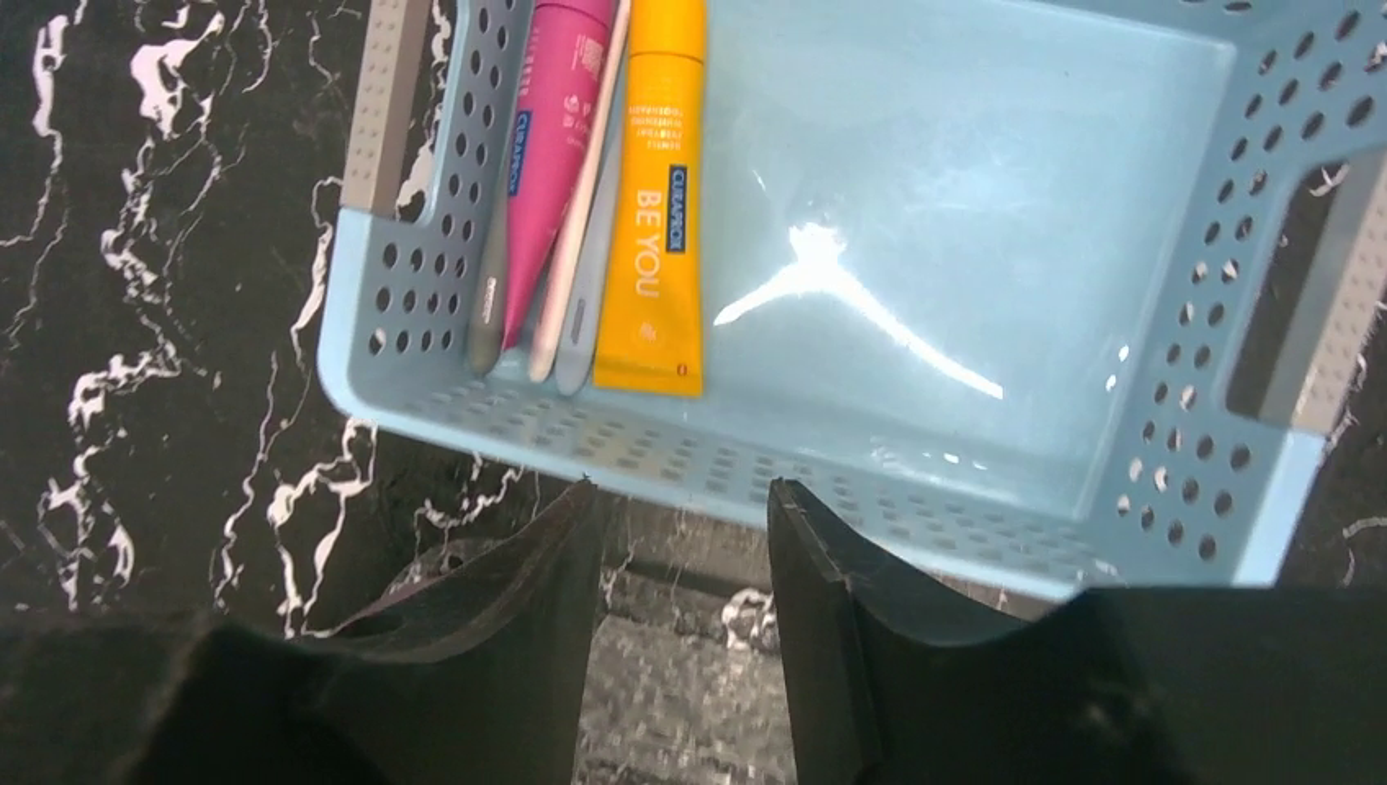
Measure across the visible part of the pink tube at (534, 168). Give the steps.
True size ≈ 2.5 cm
Endpoints: (509, 164), (577, 177)
Size in the image = sqrt((577 - 509)^2 + (177 - 164)^2) = 69 px
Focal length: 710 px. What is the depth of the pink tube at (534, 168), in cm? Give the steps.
Depth = focal length * true size / size in the image = 710 * 2.5 / 69 = 25.7 cm
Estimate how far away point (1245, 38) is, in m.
0.252
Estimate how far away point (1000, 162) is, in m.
0.273
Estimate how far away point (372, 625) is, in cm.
7.3
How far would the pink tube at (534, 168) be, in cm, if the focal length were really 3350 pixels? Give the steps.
Depth = focal length * true size / size in the image = 3350 * 2.5 / 69 = 121.4 cm
